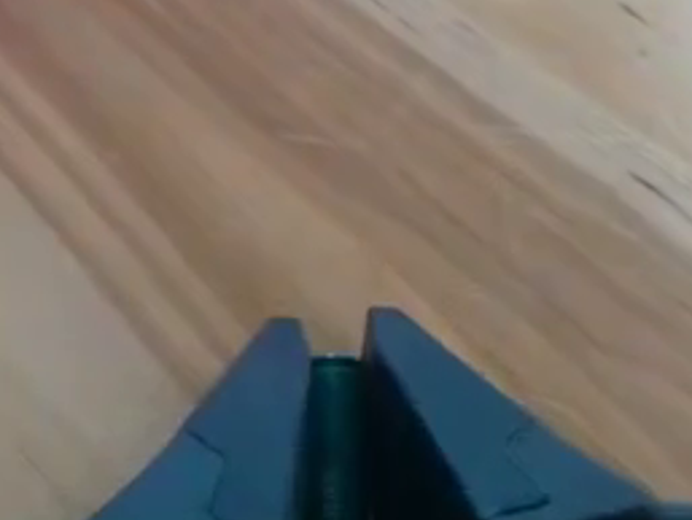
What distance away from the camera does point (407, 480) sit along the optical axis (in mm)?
79

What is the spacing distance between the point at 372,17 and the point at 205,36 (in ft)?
0.077

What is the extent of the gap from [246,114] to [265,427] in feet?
0.169

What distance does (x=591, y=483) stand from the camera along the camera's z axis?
6.7 cm

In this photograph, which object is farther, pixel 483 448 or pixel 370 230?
pixel 370 230

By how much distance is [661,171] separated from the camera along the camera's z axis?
0.384ft

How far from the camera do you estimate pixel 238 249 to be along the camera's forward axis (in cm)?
10.6

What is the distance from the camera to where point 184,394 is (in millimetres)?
99

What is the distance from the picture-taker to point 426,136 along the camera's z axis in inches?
4.54

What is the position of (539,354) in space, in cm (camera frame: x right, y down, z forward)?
(2.2, 1.1, 10.5)

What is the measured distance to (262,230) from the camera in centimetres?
10.8

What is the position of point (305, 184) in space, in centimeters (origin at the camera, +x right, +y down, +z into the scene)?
(-0.5, -1.0, 11.1)

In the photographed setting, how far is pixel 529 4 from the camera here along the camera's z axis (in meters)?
0.126

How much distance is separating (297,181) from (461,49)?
0.031m

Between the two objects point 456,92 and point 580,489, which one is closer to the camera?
point 580,489

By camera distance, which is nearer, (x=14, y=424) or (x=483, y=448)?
(x=483, y=448)

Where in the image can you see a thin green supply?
(335, 445)

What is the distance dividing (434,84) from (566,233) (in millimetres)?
26
